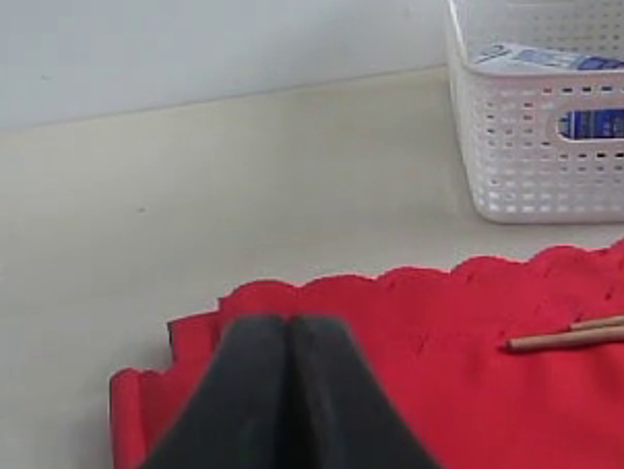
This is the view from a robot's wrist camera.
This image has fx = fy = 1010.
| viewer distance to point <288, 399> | 10 cm |
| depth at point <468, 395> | 43 cm |
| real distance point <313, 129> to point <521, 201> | 18 cm |
